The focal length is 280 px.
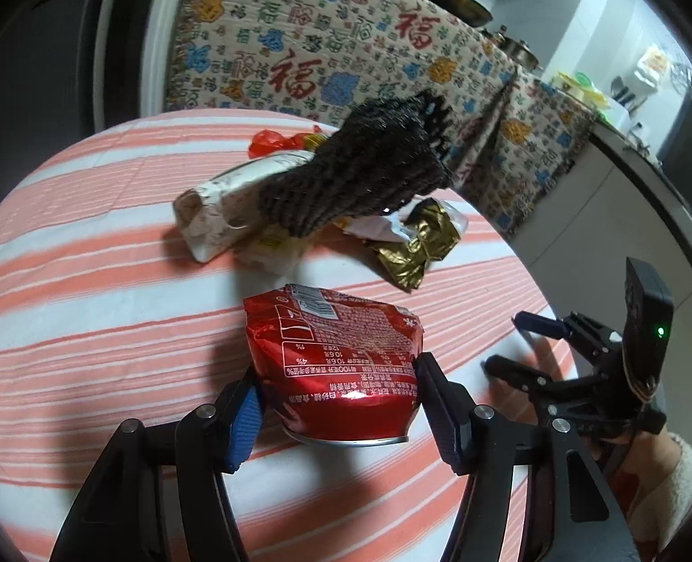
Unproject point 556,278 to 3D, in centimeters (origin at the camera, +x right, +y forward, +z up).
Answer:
(68.4, 73.1, 1.0)

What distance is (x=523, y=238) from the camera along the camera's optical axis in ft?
2.62

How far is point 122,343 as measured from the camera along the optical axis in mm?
112

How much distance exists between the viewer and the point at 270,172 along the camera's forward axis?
0.13 metres

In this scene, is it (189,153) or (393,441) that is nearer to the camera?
(393,441)

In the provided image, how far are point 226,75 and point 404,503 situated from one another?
2.318 ft

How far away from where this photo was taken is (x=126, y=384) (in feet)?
0.33

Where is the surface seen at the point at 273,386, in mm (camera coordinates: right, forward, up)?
(-25, 90, -36)

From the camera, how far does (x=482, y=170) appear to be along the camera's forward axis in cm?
84.0

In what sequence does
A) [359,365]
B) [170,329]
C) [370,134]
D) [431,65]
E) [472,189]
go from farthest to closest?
[472,189]
[431,65]
[170,329]
[359,365]
[370,134]

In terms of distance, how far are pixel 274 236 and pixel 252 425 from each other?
106 mm

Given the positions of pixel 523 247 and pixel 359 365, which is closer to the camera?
pixel 359 365

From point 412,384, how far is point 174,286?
13.9cm

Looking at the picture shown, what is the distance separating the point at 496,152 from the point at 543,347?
764mm

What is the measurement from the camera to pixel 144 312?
12.8 centimetres

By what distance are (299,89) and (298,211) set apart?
597 mm

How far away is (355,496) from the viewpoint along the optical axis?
0.11 m

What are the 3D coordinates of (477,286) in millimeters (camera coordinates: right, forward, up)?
(130, 260, -5)

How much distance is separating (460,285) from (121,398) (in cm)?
26.8

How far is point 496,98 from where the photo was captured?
27.08 inches

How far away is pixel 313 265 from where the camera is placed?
7.70 inches

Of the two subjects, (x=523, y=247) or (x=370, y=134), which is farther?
(x=523, y=247)

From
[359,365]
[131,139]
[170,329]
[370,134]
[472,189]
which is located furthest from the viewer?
[472,189]
